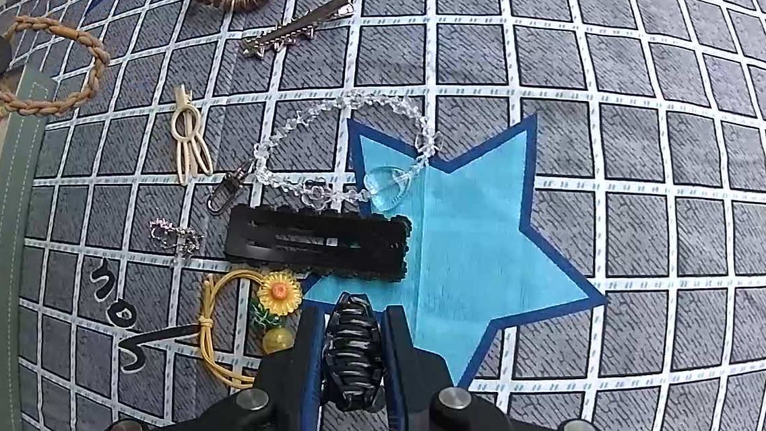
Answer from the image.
Horizontally in the camera view, the space between the cream clip @ column 189, row 135 and the blue star @ column 469, row 229 lies on which side of the cream clip @ column 189, row 135, right or left?
Answer: Right
Is it true that the cream clip @ column 189, row 135 is anywhere but the right half of the image?
Answer: Yes
Which of the silver spiked clip @ column 294, row 27 or the blue star @ column 469, row 229 would come nearer the other if slid rightward in the camera's view?
Answer: The silver spiked clip
